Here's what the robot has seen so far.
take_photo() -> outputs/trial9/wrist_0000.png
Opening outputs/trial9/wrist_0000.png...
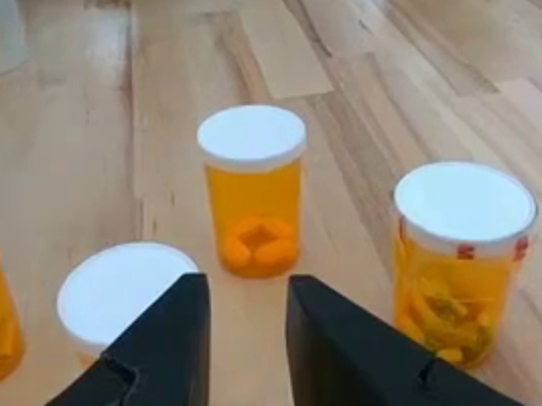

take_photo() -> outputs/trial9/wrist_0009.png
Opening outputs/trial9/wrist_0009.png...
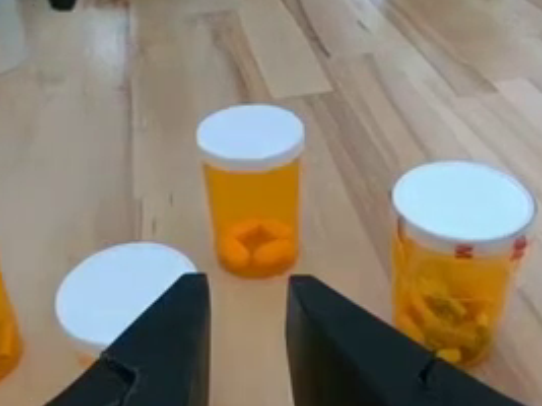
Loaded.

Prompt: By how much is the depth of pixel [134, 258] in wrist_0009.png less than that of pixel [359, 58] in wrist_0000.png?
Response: 285 mm

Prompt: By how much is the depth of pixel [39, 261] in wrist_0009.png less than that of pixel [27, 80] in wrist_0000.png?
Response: 175 mm

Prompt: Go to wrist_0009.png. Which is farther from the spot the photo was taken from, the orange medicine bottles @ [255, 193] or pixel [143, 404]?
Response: The orange medicine bottles @ [255, 193]

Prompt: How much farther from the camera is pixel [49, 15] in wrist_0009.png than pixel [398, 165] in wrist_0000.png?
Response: 227 mm

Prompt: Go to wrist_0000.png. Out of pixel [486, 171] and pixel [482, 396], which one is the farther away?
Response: Pixel [486, 171]

